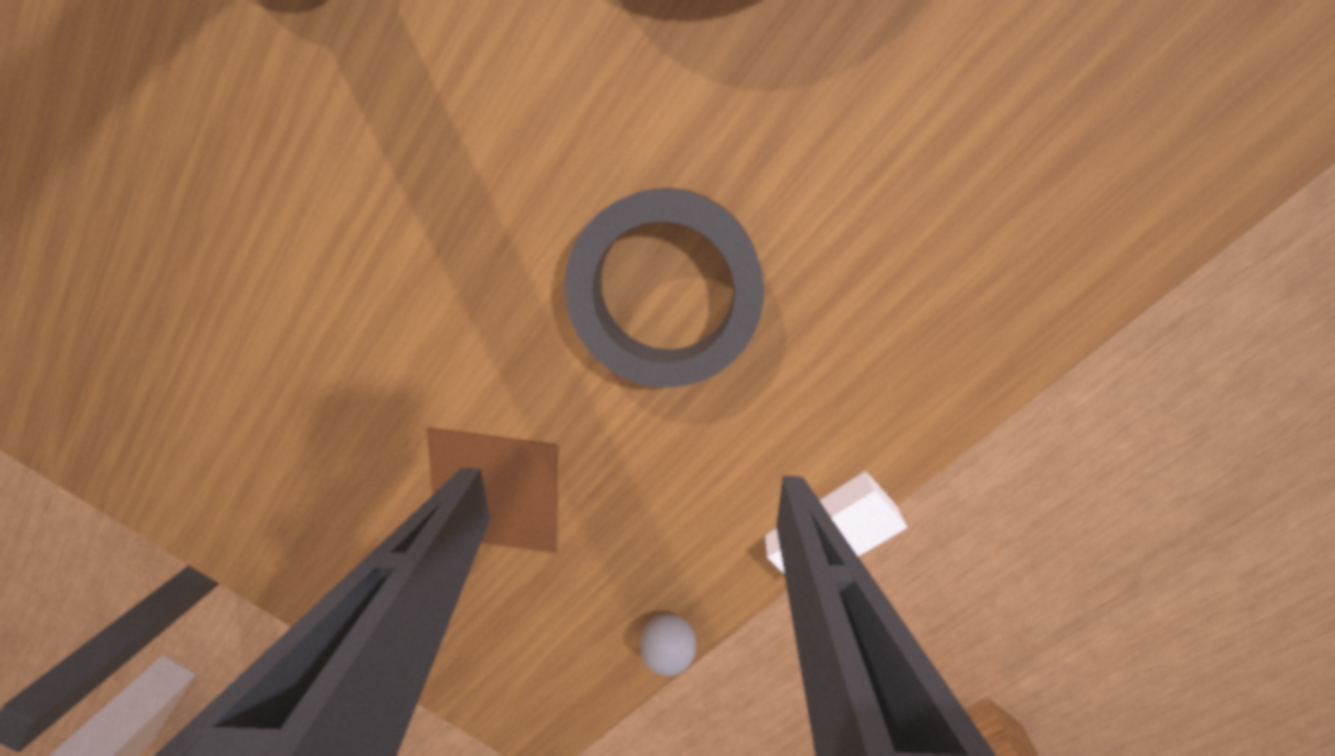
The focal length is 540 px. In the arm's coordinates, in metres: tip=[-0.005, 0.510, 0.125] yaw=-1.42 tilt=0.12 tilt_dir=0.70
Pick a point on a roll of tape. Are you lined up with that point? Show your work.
Roll of tape: at (632, 350)
Going straight down, the gripper lands at: (689, 284)
Error right in the picture: about -0.030 m
Error up in the picture: about -0.034 m
Picture right, in the arm's axes = (cos(yaw), sin(yaw)) = (cos(-1.42), sin(-1.42)) = (0.150, -0.989)
Picture up, in the arm's axes = (-sin(yaw), cos(yaw)) = (0.989, 0.150)
Move = error right * picture right + error up * picture up = -0.030 * (0.150, -0.989) + (-0.034) * (0.989, 0.150) = (-0.038, 0.025) m
New position = tip + move = (-0.005, 0.510) + (-0.038, 0.025) = (-0.043, 0.535) m
Distance to move = sqrt((-0.038)^2 + 0.025^2) = 0.045 m
Lined up (within 0.02 m)? 0.045 >= 0.02, so no
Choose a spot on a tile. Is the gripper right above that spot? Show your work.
Tile: at (506, 481)
Going straight down, the gripper lands at: (689, 284)
Error right in the picture: about -0.121 m
Error up in the picture: about -0.137 m
Picture right, in the arm's axes = (cos(yaw), sin(yaw)) = (cos(-1.42), sin(-1.42)) = (0.150, -0.989)
Picture up, in the arm's axes = (-sin(yaw), cos(yaw)) = (0.989, 0.150)
Move = error right * picture right + error up * picture up = -0.121 * (0.150, -0.989) + (-0.137) * (0.989, 0.150) = (-0.154, 0.099) m
New position = tip + move = (-0.005, 0.510) + (-0.154, 0.099) = (-0.159, 0.609) m
Distance to move = sqrt((-0.154)^2 + 0.099^2) = 0.183 m
Lined up (within 0.02 m)? 0.183 >= 0.02, so no
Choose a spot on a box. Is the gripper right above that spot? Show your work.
Box: at (855, 517)
Going straight down, the gripper lands at: (689, 284)
Error right in the picture: about 0.105 m
Error up in the picture: about -0.133 m
Picture right, in the arm's axes = (cos(yaw), sin(yaw)) = (cos(-1.42), sin(-1.42)) = (0.150, -0.989)
Picture up, in the arm's axes = (-sin(yaw), cos(yaw)) = (0.989, 0.150)
Move = error right * picture right + error up * picture up = 0.105 * (0.150, -0.989) + (-0.133) * (0.989, 0.150) = (-0.116, -0.124) m
New position = tip + move = (-0.005, 0.510) + (-0.116, -0.124) = (-0.121, 0.386) m
Distance to move = sqrt((-0.116)^2 + (-0.124)^2) = 0.170 m
Lined up (within 0.02 m)? 0.170 >= 0.02, so no
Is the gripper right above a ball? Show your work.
Ball: at (668, 644)
Going straight down, the gripper lands at: (689, 284)
Error right in the picture: about -0.007 m
Error up in the picture: about -0.239 m
Picture right, in the arm's axes = (cos(yaw), sin(yaw)) = (cos(-1.42), sin(-1.42)) = (0.150, -0.989)
Picture up, in the arm's axes = (-sin(yaw), cos(yaw)) = (0.989, 0.150)
Move = error right * picture right + error up * picture up = -0.007 * (0.150, -0.989) + (-0.239) * (0.989, 0.150) = (-0.237, -0.029) m
New position = tip + move = (-0.005, 0.510) + (-0.237, -0.029) = (-0.242, 0.481) m
Distance to move = sqrt((-0.237)^2 + (-0.029)^2) = 0.239 m
Lined up (within 0.02 m)? 0.239 >= 0.02, so no
